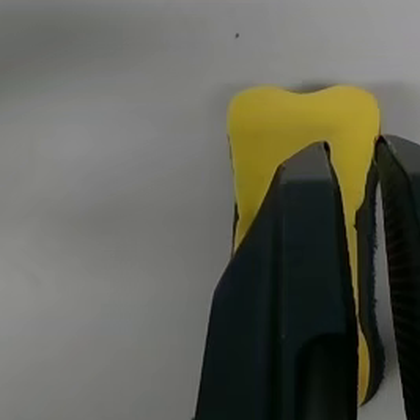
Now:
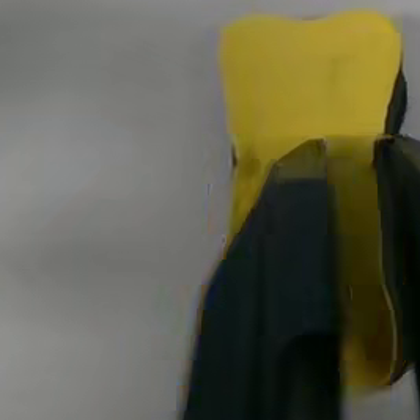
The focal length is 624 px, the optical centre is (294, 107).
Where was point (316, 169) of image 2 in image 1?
on the gripper
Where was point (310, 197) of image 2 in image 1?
on the gripper
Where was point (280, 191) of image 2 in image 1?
on the gripper
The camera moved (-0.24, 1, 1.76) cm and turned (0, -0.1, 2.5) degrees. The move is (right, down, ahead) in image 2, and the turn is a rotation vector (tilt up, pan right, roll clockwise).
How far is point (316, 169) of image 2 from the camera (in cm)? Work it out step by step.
Match in image 1: it moves with the camera, so can't triangulate
Depth by eye ≈ 8.6 cm
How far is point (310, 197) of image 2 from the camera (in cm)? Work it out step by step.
Match in image 1: it moves with the camera, so can't triangulate
Depth by eye ≈ 7.6 cm
